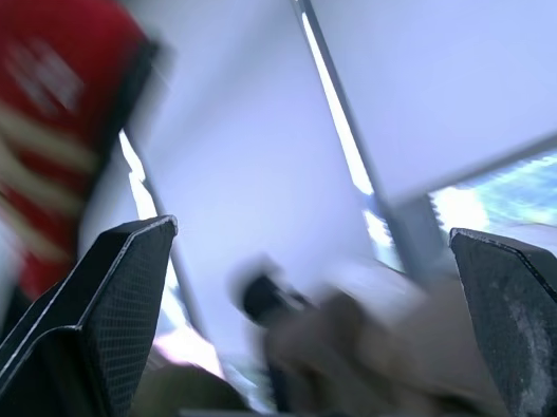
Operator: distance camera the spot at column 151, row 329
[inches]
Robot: 3.4
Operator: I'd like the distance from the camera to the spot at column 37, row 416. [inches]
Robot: 2.3
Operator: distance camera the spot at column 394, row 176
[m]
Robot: 1.028
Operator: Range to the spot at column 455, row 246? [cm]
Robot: 10.4
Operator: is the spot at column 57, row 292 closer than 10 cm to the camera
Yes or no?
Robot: yes
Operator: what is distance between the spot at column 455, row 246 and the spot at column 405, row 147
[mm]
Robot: 946
